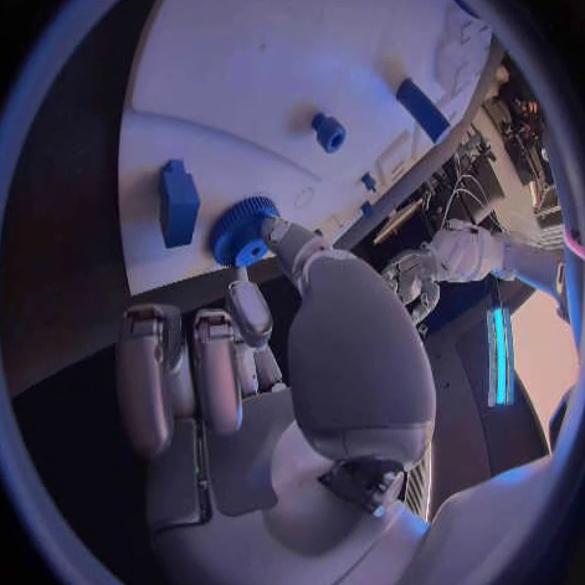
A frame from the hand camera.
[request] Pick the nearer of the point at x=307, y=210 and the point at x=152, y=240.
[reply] point at x=152, y=240
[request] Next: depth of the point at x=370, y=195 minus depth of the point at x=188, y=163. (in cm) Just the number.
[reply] 20.2
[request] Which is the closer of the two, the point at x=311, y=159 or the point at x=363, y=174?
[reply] point at x=311, y=159
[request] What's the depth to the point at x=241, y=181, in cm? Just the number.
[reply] 9.3
